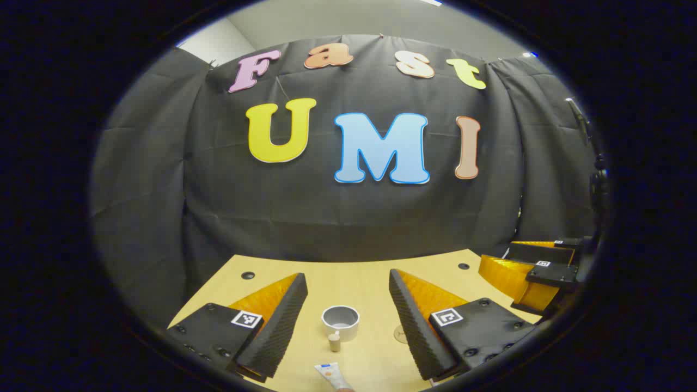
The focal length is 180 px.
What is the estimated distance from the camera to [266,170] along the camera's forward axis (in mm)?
716

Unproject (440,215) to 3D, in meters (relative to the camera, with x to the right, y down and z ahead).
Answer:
(0.423, 0.081, 0.723)

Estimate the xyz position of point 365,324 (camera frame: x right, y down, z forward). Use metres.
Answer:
(0.046, 0.380, 0.354)

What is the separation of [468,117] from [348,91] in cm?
58.5

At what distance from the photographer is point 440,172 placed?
2.255 feet

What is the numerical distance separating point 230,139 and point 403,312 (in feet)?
3.220

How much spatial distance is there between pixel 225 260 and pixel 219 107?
982mm

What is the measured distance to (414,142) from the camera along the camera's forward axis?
67.3cm

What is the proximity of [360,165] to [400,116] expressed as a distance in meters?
0.309

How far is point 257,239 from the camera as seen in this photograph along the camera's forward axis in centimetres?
73.0

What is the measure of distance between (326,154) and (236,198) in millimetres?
498

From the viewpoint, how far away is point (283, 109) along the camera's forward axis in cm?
65.3

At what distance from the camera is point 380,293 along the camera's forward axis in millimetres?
495

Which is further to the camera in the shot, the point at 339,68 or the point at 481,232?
the point at 481,232

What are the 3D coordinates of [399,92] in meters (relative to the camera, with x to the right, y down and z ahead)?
(0.230, -0.555, 0.626)

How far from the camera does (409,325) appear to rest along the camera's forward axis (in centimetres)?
7.1

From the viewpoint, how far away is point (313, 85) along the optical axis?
62.7 cm

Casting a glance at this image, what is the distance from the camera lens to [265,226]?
72.9 cm

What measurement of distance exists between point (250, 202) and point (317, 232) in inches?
14.02
